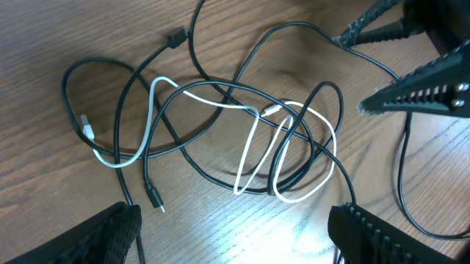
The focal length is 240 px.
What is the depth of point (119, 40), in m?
0.269
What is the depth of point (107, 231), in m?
0.070
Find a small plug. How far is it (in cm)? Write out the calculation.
Location: (178, 37)
Edge pixels: (168, 44), (187, 30)
Size in pixels = √((187 - 168)² + (44 - 30)²) = 24 px
True size ≈ 2.9 cm
Depth = focal length · true size / size in pixels = 240 · 2.9 / 24 = 29.0 cm
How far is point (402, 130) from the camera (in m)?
0.335
